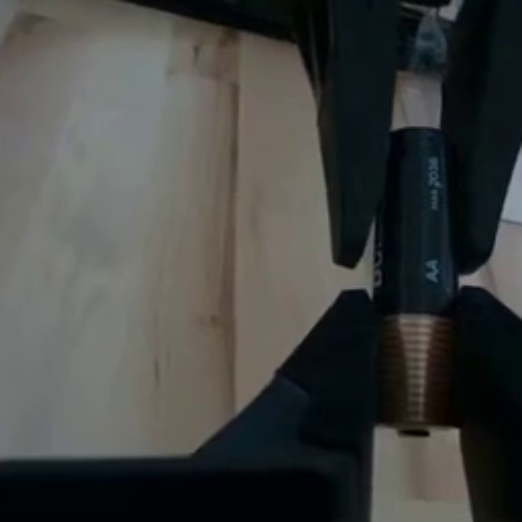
Roughly how long would you say the black-and-copper AA battery is? Answer in meters. Use a full sentence.
Lengthwise, the black-and-copper AA battery comes in at around 0.050 meters.
is the black-and-copper AA battery thinner than 0.03 meters across
True or false?
true
Depth of the black-and-copper AA battery from the viewer? Answer in meters. Use a full sentence.
Relative to the camera, the black-and-copper AA battery sits at a depth of 0.101 meters.
